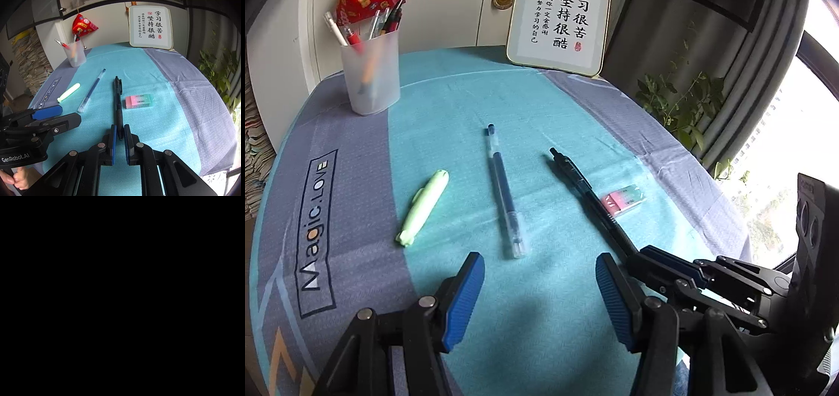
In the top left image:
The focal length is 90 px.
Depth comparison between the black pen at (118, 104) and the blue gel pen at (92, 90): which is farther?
the blue gel pen
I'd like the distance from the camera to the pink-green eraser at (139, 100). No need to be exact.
0.15 m
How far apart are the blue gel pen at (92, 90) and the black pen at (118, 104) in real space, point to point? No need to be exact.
0.08 m
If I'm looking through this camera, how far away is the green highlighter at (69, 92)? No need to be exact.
0.19 m
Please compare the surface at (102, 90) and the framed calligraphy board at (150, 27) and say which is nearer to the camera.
the surface at (102, 90)
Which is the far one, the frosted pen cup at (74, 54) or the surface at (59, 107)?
the frosted pen cup at (74, 54)
